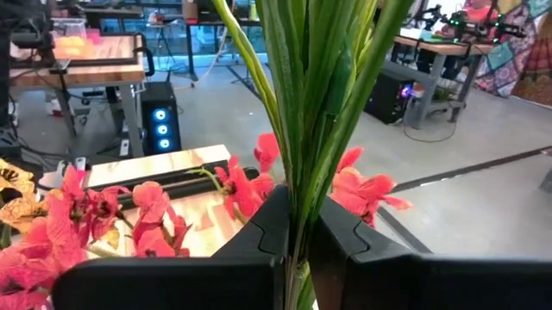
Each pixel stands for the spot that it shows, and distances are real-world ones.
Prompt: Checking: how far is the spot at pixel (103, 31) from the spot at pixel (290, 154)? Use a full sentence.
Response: The spot at pixel (103, 31) and the spot at pixel (290, 154) sit about 8.2ft from each other.

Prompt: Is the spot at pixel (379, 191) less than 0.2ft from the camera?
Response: No

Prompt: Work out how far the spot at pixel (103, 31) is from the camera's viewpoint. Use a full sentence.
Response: From the viewpoint of this photo, the spot at pixel (103, 31) is 6.7ft away.

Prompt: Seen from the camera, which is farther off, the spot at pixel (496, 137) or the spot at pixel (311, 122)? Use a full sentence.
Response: Comparing how far the spot at pixel (496, 137) and the spot at pixel (311, 122) are from the camera, the farther is the spot at pixel (496, 137).

